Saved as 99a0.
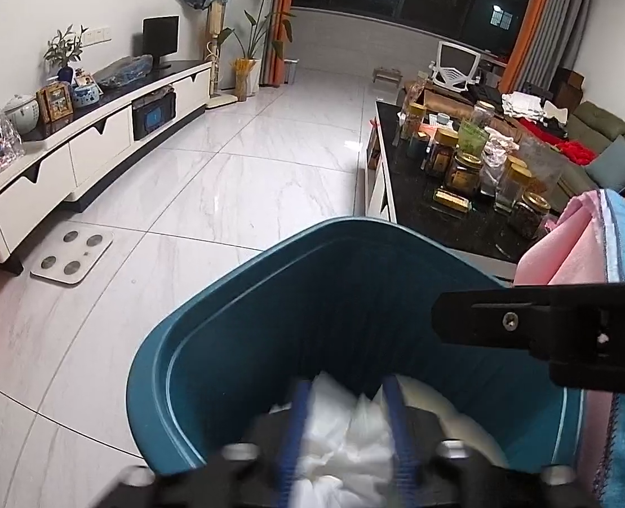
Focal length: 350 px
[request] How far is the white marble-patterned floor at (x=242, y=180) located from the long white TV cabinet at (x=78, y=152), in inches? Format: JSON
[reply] {"value_in": 35.2}
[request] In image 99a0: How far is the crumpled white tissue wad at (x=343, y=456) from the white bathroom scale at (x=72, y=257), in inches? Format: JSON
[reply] {"value_in": 57.6}
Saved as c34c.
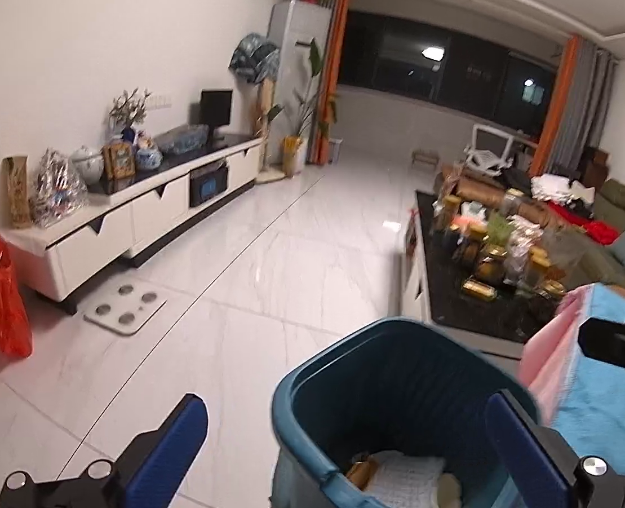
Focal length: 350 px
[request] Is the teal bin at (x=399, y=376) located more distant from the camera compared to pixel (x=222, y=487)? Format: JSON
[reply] {"value": false}
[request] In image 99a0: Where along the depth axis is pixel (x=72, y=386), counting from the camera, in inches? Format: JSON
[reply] {"value_in": 29.8}
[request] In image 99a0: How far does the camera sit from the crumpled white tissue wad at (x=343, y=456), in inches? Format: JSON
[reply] {"value_in": 3.6}
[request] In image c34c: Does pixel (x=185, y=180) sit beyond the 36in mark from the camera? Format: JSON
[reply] {"value": true}
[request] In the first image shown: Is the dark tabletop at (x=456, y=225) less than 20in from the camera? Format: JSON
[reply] {"value": false}
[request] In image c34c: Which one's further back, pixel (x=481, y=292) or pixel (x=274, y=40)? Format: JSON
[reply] {"value": "pixel (x=274, y=40)"}
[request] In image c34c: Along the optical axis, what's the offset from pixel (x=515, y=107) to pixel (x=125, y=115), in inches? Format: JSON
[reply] {"value_in": -83.3}
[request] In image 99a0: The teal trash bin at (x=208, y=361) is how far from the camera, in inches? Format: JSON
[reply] {"value_in": 5.8}
